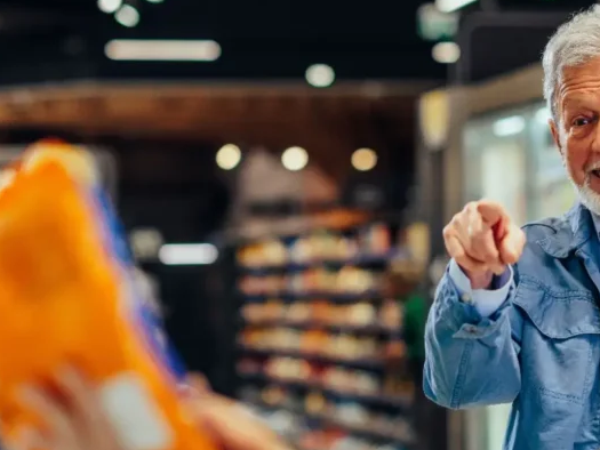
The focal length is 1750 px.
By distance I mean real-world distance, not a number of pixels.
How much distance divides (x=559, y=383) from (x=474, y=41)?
19.3 ft

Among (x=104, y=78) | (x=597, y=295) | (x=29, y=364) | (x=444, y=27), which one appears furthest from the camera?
(x=104, y=78)

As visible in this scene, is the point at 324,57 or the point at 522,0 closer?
the point at 522,0

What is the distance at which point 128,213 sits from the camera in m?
25.7

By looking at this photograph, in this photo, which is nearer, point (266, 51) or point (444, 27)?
point (444, 27)

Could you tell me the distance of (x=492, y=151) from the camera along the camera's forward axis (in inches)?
332

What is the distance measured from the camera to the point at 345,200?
1761 centimetres

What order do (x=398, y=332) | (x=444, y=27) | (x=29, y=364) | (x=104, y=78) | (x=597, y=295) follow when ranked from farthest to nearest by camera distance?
(x=104, y=78)
(x=444, y=27)
(x=398, y=332)
(x=597, y=295)
(x=29, y=364)

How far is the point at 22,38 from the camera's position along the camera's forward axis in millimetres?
21565

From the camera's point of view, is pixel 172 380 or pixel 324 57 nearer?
pixel 172 380

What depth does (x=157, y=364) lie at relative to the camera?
3.54 feet

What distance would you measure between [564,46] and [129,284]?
5.80 feet

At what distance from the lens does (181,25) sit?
19539mm

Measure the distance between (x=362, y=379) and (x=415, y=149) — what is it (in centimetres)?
779

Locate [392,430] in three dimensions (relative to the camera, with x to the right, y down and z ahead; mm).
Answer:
(735, 1630, 13864)

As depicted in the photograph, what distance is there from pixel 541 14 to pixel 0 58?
47.1 ft

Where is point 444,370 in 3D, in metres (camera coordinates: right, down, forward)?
(0.21, 0.22, 2.58)

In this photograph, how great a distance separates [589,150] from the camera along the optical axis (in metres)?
2.69

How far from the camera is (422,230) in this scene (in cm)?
1312

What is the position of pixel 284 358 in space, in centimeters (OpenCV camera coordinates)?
(-16, 133, 1754)

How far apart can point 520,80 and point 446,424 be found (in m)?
2.48

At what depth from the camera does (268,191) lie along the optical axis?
66.4ft

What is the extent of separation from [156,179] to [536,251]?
977 inches
